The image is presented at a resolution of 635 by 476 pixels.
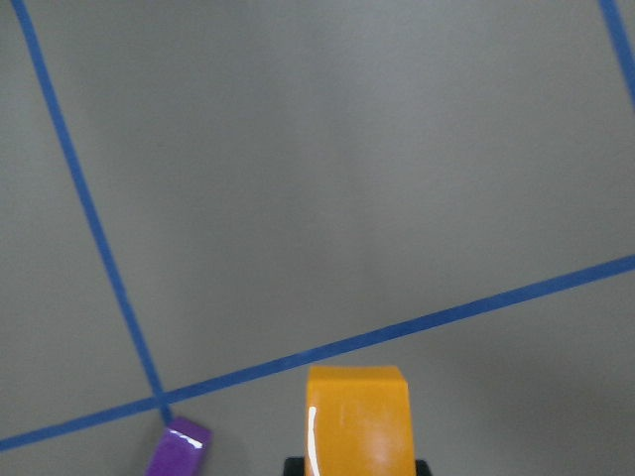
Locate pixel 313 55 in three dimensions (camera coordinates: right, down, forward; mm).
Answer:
(-4, -129, 327)

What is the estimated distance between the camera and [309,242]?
0.33m

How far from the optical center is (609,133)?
0.30 m

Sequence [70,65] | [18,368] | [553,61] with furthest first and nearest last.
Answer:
[18,368], [70,65], [553,61]

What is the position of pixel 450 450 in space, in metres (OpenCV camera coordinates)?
(0.094, 0.152, 0.326)

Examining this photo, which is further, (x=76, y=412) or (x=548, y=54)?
(x=76, y=412)

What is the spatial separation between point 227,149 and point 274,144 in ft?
0.12

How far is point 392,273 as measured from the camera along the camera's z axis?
32.6 cm

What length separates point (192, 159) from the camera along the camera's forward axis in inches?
13.59

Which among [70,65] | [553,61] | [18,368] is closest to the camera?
[553,61]

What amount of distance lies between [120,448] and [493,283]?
1.040 feet

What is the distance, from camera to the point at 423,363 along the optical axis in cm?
32.5

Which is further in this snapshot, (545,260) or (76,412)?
(76,412)

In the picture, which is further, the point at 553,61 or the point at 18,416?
the point at 18,416

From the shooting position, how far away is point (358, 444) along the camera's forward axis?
13.7 cm

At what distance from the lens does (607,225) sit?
11.86 inches

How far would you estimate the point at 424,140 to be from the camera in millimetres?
317

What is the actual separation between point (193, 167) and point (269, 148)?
60 mm

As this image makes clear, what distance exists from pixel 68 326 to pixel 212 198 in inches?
6.35

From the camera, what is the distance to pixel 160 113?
0.35 metres

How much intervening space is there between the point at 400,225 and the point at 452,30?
0.14m

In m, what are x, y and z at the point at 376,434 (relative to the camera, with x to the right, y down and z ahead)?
(0.017, 0.060, 0.138)

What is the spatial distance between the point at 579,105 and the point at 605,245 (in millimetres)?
94
